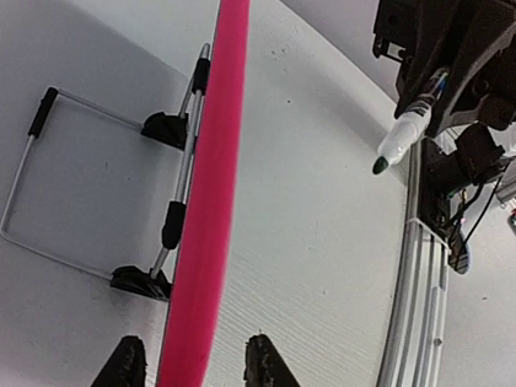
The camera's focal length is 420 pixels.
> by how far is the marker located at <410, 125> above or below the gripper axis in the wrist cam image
Up 3.2 cm
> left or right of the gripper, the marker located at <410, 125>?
Right
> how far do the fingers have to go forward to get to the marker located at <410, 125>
~6.4 cm
